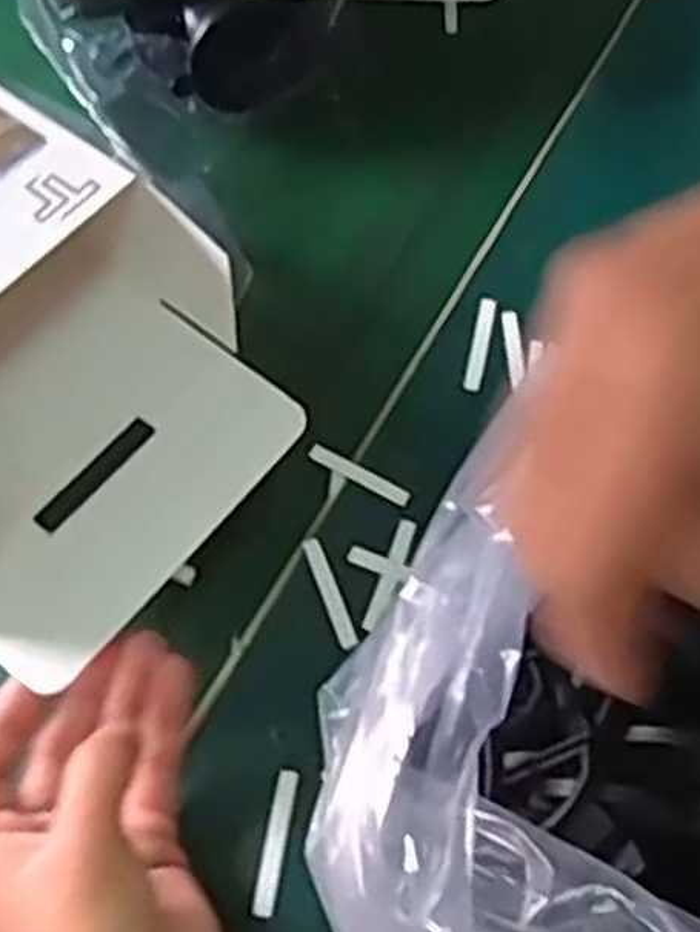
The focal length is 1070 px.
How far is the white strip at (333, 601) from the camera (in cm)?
41.4
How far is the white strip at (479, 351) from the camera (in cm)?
46.9
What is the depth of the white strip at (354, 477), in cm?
43.7
